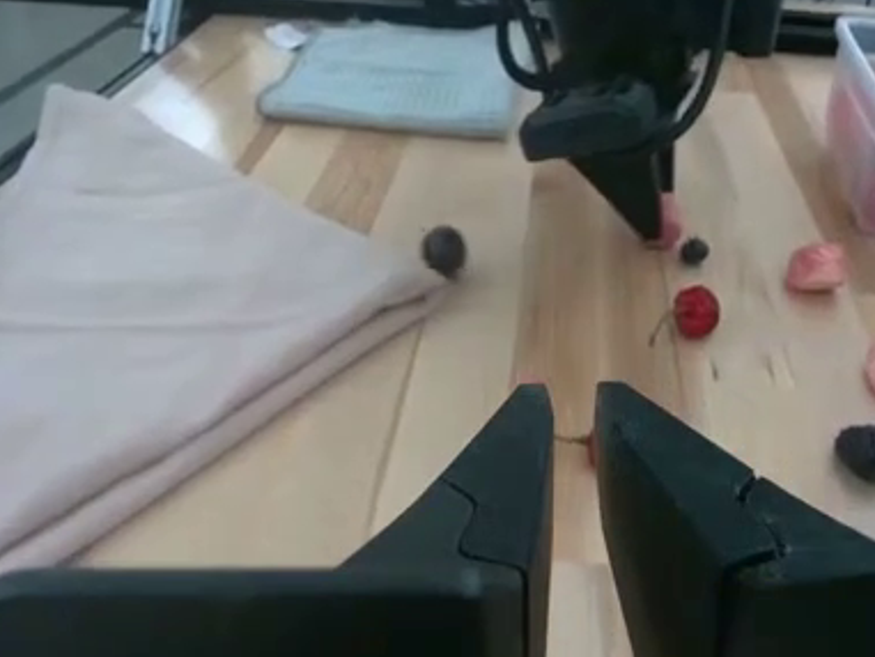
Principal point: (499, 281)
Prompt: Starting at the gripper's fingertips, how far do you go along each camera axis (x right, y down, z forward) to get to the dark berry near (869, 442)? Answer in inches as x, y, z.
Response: (5.2, 1.7, 7.0)

